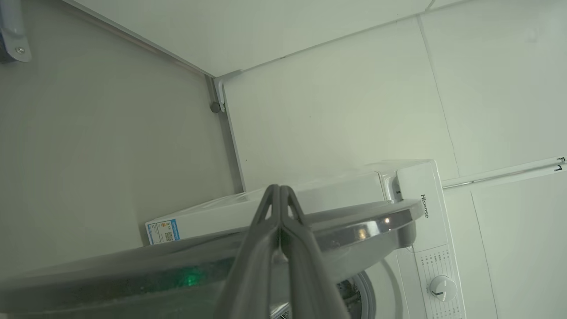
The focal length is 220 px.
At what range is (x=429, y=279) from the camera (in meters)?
0.424

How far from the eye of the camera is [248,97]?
3.314 ft

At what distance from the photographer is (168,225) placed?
55.4cm

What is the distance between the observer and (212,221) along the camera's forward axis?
0.524 metres

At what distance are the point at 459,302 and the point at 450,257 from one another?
93 mm

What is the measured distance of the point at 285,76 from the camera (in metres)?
0.961

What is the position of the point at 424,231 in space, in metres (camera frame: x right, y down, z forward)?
(0.281, 0.156, 0.427)

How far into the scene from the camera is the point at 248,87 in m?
1.008

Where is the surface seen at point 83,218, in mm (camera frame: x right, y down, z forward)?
(-476, 152, 490)

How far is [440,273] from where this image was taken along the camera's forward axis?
0.421 metres

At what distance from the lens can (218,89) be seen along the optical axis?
1057 millimetres

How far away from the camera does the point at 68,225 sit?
1.507 ft

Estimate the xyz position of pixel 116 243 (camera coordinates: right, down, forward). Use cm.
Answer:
(-43.3, 23.0, 54.0)
